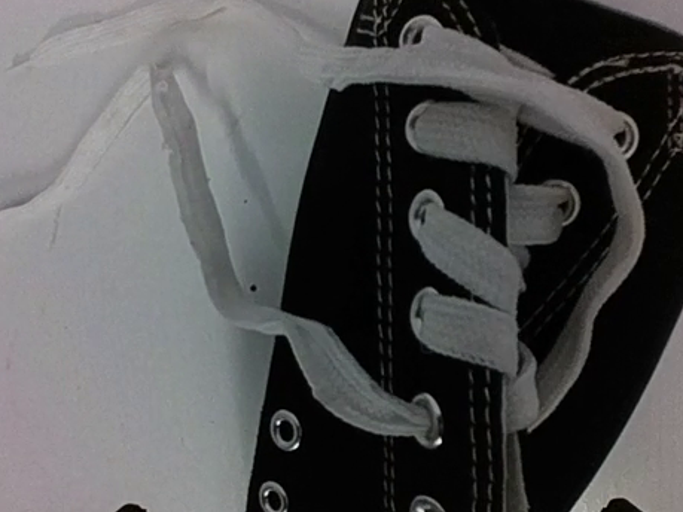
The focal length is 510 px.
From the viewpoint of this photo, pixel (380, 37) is 9 centimeters away.
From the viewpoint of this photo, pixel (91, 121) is 17 centimeters away.
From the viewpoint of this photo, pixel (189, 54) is 15 centimeters away.
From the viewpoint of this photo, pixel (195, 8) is 15 centimeters away.
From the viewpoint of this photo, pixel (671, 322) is 10 centimeters away.
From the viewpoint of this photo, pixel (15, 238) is 18 centimeters away.
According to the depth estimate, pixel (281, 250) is 14 centimeters from the camera.
